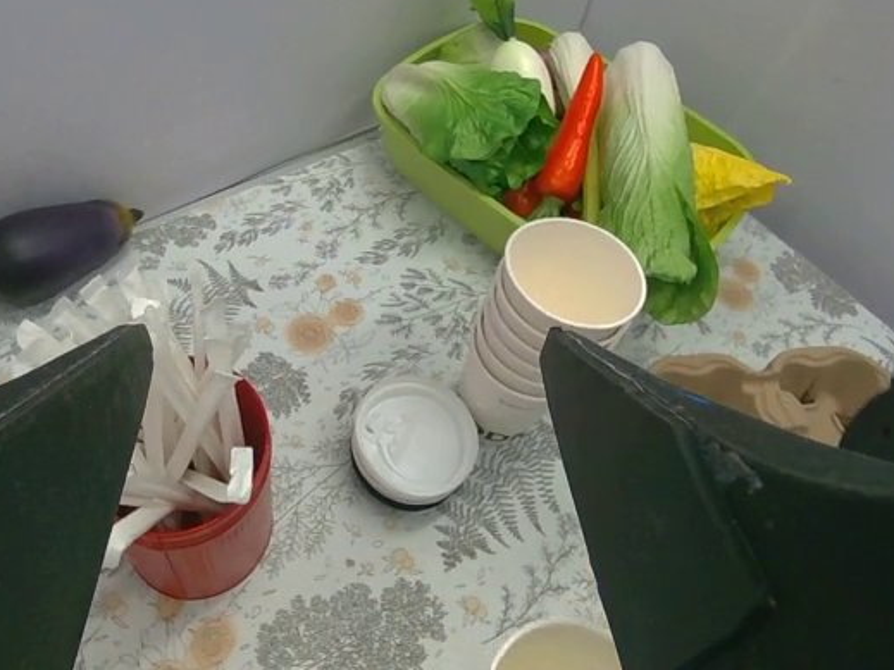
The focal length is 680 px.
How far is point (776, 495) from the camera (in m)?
0.069
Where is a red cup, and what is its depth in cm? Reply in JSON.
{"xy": [197, 562], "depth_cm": 38.9}
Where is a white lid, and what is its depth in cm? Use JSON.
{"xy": [414, 433], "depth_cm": 50.7}
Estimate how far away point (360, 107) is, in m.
0.754
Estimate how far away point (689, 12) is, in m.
0.760
